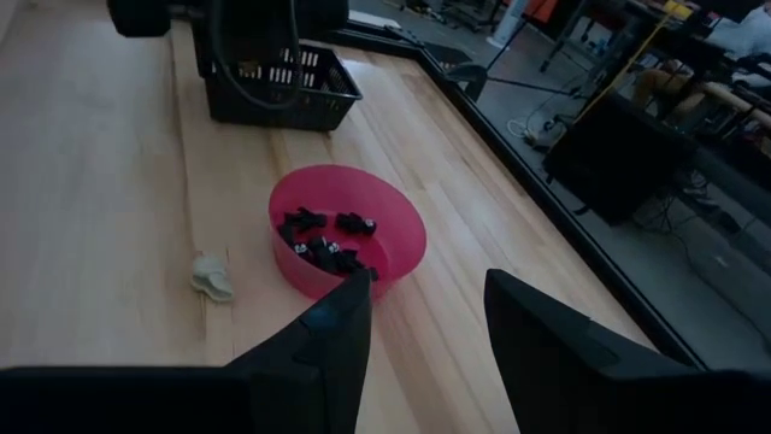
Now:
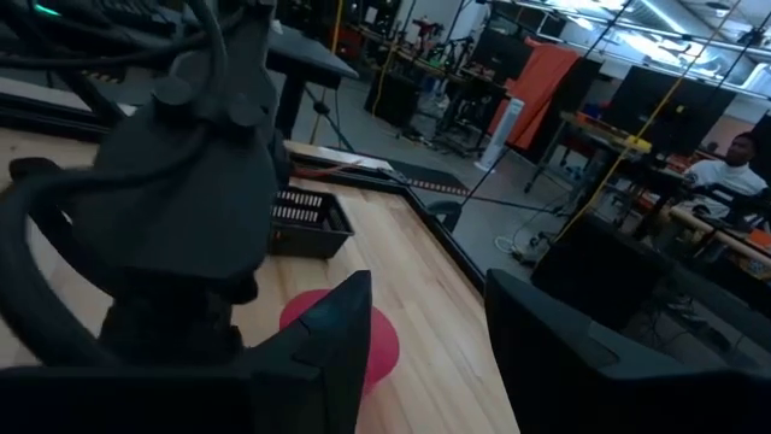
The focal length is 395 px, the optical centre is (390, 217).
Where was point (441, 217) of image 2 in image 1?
[463, 84]
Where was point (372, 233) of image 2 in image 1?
[383, 103]
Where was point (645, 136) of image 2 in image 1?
[689, 1]
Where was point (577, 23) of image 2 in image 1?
out of view
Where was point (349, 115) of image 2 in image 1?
out of view
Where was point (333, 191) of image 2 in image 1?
[332, 48]
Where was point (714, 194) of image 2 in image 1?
[759, 67]
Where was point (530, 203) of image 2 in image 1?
[546, 83]
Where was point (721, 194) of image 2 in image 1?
[766, 67]
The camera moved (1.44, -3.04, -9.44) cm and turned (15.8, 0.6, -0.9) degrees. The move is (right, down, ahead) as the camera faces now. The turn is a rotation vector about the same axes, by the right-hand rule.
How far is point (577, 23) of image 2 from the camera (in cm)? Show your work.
Same point in image 1: out of view, so can't triangulate
Depth: about 503.1 cm
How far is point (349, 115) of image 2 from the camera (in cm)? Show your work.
Same point in image 1: out of view, so can't triangulate
Depth: about 427.3 cm
